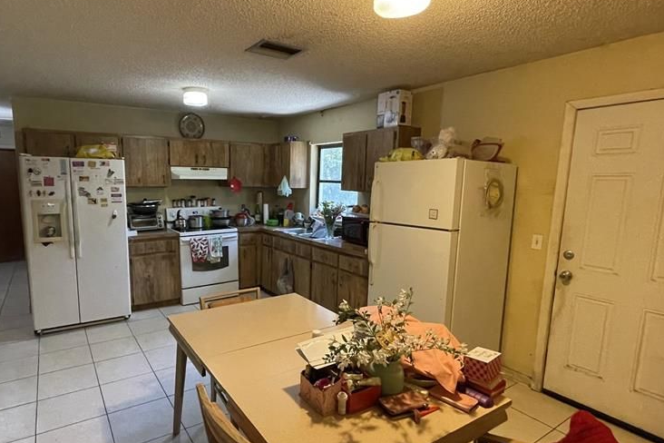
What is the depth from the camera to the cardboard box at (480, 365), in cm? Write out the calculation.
Opposite edges: (463, 365), (501, 365)
Physical size across the view ≈ 14.6 cm
Size in the image = 501 - 463 = 38 px
Focal length ≈ 370 px
Depth = focal length × physical size / size in the image = 370 × 14.6 / 38 = 142.2 cm
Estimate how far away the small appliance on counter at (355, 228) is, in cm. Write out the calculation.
Opposite edges: (355, 214), (355, 244)
Physical size across the view ≈ 30.3 cm
Size in the image = 244 - 214 = 30 px
Depth = focal length × physical size / size in the image = 370 × 30.3 / 30 = 373.7 cm
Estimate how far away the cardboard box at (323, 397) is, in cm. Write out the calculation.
Opposite edges: (299, 382), (340, 390)
Physical size across the view ≈ 14.7 cm
Size in the image = √((340 - 299)² + (390 - 382)²) = 42 px
Depth = focal length × physical size / size in the image = 370 × 14.7 / 42 = 129.5 cm
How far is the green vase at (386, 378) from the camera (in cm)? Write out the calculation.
Opposite edges: (369, 374), (404, 374)
Physical size across the view ≈ 13.1 cm
Size in the image = 404 - 369 = 35 px
Depth = focal length × physical size / size in the image = 370 × 13.1 / 35 = 138.5 cm
